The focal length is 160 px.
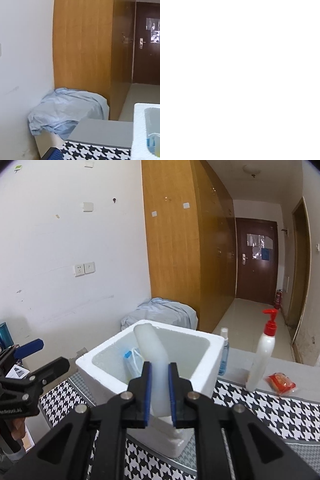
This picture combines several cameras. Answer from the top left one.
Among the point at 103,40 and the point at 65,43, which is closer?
the point at 103,40

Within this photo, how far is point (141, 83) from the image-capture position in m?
3.720

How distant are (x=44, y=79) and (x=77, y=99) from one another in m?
0.382

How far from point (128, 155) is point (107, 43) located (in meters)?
1.118

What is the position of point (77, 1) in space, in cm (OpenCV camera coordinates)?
(-6.3, -72.4, 136.5)

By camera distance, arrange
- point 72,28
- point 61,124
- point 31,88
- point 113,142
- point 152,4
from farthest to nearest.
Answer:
point 152,4
point 72,28
point 31,88
point 61,124
point 113,142

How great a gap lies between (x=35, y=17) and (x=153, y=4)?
3.103 meters

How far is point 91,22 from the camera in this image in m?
1.360

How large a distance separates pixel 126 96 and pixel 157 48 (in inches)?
63.04

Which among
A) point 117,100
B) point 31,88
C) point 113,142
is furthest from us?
point 117,100

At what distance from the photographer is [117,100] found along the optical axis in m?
1.888

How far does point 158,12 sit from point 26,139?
11.974 ft

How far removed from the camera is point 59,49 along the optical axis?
153.9 centimetres

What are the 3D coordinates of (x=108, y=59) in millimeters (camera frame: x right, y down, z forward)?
(242, -180, 1380)

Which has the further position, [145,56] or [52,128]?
[145,56]

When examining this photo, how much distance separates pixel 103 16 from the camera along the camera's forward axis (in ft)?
4.288

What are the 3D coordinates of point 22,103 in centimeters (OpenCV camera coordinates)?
(-46.2, 17.0, 119.6)

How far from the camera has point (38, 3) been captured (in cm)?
124.4

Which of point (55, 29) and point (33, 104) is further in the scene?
point (55, 29)

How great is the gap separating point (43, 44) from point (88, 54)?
427 millimetres

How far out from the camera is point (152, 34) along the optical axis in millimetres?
3363

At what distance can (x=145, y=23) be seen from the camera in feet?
11.098

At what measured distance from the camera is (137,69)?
3681 mm
